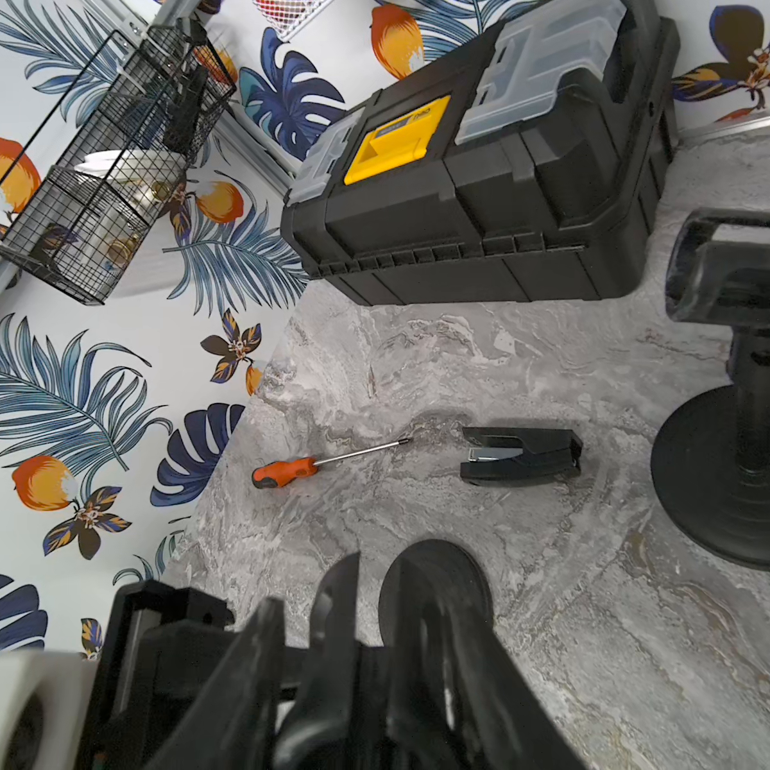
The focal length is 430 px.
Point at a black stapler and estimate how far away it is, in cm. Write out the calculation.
Position in the image: (514, 455)
Endpoints: (469, 455), (579, 458)
Size in the image = √((579 − 469)² + (458 − 455)²) = 110 px
Actual size ≈ 10.3 cm
Distance from the camera = focal length × actual size ÷ size in the image = 430 × 10.3 ÷ 110 = 40.3 cm
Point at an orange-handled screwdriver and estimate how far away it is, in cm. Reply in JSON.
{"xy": [275, 474], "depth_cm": 58.8}
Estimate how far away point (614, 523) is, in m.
0.327
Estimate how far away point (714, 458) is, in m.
0.290
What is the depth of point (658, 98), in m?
0.349
